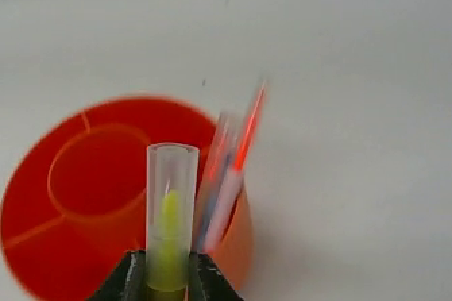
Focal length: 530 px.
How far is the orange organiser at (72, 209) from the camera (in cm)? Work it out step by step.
Real span ≈ 14.5 cm
Edges: (13, 272), (181, 103)
Apparent span = sqrt((181 - 13)^2 + (272 - 103)^2) = 238 px
Depth = focal length * real span / apparent span = 530 * 14.5 / 238 = 32.3 cm
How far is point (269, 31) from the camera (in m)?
0.485
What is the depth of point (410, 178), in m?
0.375
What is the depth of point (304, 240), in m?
0.369
